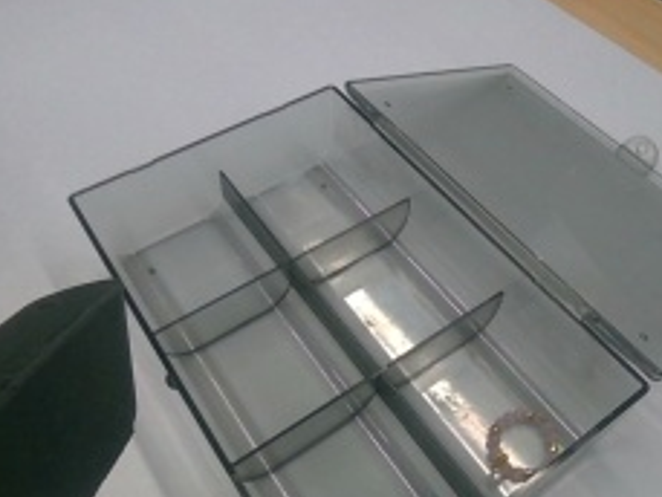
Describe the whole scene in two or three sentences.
An open, see-through grey plastic case with dividers sits on a pale surface, its lid folded back to the right. A small beaded ring-shaped item lies in one of the compartments, and the others in view look empty. A dark gripper finger reaches in from the left edge.
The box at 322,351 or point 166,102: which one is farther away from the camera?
Point 166,102
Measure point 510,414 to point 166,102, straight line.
24.4 cm
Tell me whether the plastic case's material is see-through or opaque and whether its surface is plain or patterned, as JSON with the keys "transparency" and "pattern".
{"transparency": "see-through", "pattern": "plain"}
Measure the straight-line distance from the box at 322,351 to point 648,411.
13.0 cm
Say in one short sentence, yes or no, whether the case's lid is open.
Yes, the lid is open.
